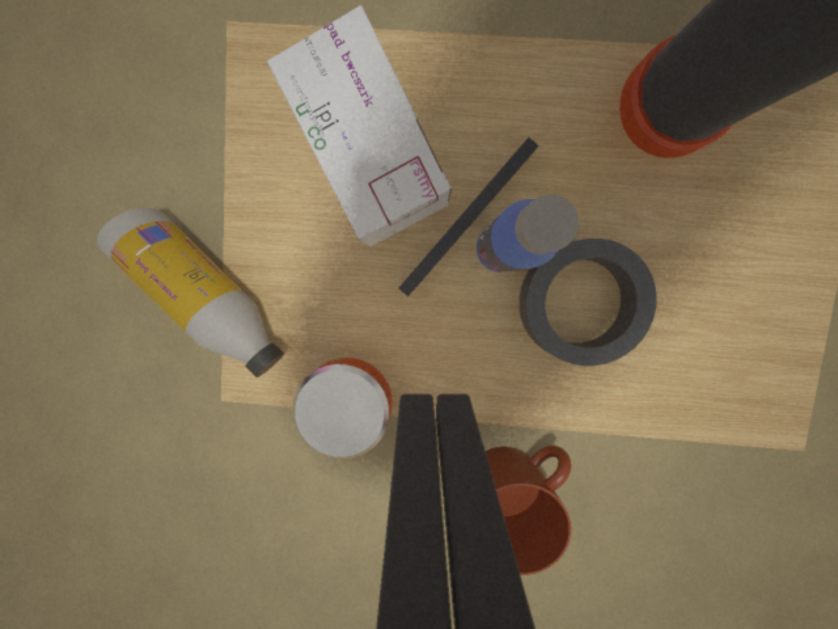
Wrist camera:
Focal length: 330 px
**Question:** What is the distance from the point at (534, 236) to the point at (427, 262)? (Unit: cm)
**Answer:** 13 cm

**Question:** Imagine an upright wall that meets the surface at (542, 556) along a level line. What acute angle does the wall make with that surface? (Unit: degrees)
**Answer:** 1 deg

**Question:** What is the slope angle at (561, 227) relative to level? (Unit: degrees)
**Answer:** 0 deg

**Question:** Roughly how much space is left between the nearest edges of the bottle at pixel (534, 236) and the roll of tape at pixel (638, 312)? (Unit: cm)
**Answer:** 1 cm

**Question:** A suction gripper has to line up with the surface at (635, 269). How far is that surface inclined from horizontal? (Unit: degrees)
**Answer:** 1 deg

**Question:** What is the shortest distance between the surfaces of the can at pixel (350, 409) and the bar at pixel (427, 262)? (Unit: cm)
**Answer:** 7 cm

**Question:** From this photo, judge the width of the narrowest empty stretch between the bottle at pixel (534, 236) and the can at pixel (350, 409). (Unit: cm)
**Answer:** 14 cm

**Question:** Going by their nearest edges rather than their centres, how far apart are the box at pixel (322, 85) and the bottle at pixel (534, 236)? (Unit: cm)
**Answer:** 4 cm

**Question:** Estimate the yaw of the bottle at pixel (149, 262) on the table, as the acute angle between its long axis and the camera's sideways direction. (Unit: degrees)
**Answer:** 45 deg

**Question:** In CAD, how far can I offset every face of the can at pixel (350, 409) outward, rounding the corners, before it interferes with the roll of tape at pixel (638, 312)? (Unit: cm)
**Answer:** 14 cm

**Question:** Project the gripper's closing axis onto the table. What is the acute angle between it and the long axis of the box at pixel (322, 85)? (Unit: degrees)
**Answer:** 63 deg

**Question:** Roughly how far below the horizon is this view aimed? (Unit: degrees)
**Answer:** 84 deg

